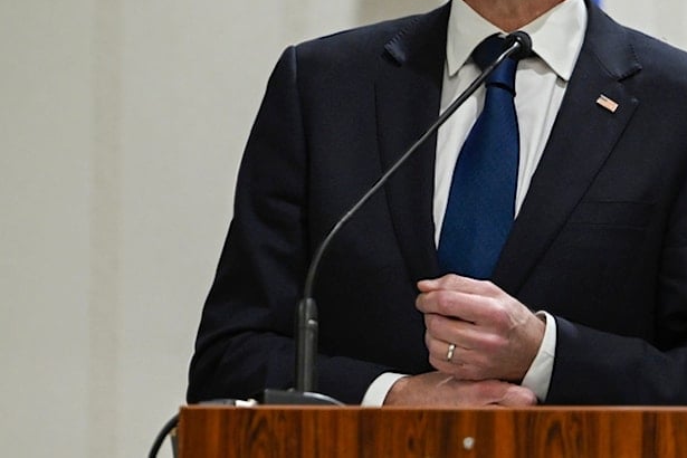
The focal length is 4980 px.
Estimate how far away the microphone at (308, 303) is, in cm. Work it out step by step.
Edges: (510, 33), (310, 404)
Real span across the line of sight ~ 35.4 cm
Span in the image = sqrt((510 - 310)**2 + (404 - 33)**2) = 421 px
Depth = focal length * real span / span in the image = 4980 * 35.4 / 421 = 418.7 cm
